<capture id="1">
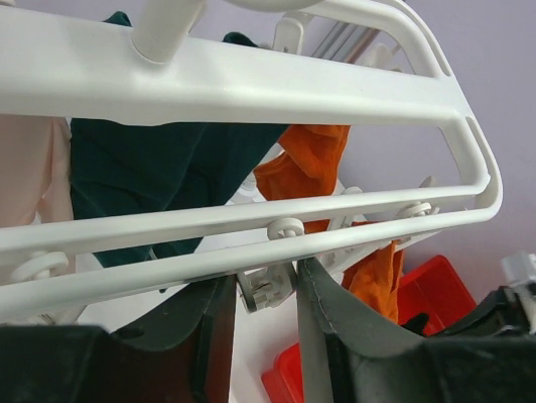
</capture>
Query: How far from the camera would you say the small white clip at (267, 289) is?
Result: 13.8 centimeters
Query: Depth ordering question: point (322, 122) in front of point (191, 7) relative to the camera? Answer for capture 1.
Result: no
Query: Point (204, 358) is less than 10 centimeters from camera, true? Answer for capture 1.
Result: yes
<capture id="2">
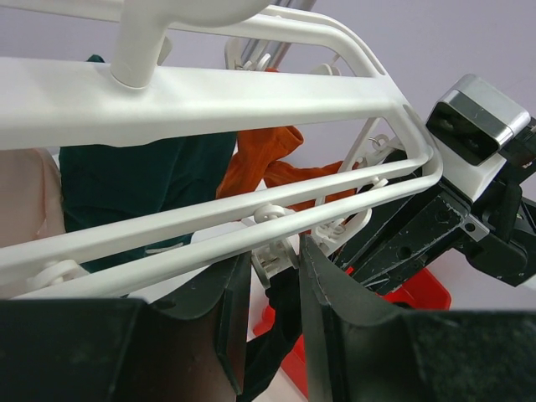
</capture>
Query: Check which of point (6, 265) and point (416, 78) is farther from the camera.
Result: point (416, 78)
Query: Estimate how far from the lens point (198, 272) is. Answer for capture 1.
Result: 10.6 centimeters
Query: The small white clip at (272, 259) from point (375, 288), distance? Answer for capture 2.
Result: 12.4 centimeters
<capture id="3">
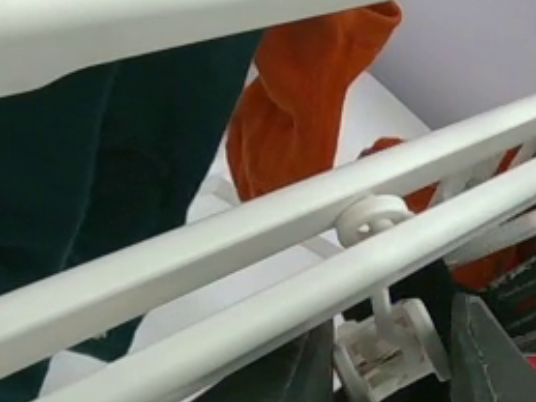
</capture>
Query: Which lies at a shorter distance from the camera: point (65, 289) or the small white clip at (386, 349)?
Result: point (65, 289)
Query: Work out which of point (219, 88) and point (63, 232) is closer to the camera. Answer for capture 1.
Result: point (63, 232)
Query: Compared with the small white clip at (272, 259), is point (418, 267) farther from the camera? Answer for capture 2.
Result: yes
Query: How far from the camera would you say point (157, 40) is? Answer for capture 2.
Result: 9.5 centimeters
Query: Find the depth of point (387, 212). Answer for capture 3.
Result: 12.8 centimeters
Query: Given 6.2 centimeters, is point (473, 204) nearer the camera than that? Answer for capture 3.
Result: no
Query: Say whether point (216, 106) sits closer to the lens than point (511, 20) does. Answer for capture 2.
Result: yes
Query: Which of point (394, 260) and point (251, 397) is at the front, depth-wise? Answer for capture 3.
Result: point (251, 397)
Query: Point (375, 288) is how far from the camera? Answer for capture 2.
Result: 24.2 centimeters
